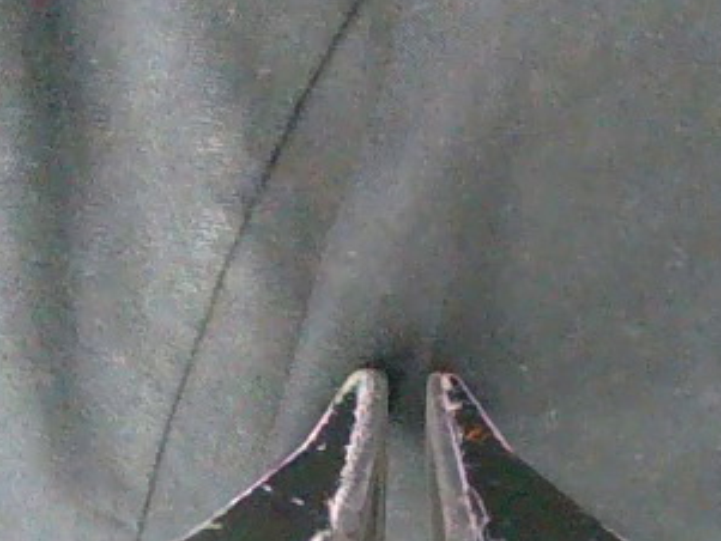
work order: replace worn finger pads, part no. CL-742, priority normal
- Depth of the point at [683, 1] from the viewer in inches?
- Roughly 5.0 inches
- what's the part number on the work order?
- the part number is CL-742.
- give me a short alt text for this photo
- gripper tips over grey fabric
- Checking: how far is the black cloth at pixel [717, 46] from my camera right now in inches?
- Roughly 5.0 inches
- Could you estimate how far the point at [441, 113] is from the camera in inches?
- Roughly 5.3 inches
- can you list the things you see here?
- there's a grey piece of fabric and the two tips of a gripper.
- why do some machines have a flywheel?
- a flywheel stores rotational energy, which helps keep the machine's speed steady.
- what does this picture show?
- it shows two worn, dark gripper fingers with pale edges pointing at a grey cloth with soft folds and a thin dark line running across it.
